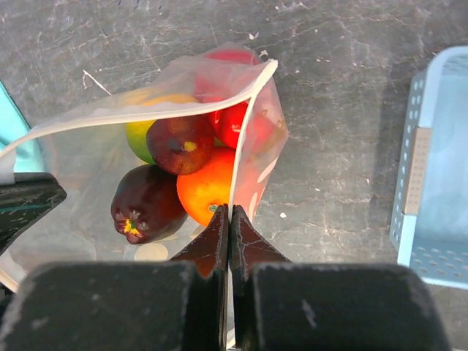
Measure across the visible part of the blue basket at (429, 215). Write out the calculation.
True size ≈ 19.4 cm
Opposite edges: (428, 66), (428, 282)
Size in the image = 282 − 66 = 216 px
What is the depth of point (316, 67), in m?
0.33
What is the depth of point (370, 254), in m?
0.35
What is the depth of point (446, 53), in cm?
22.9
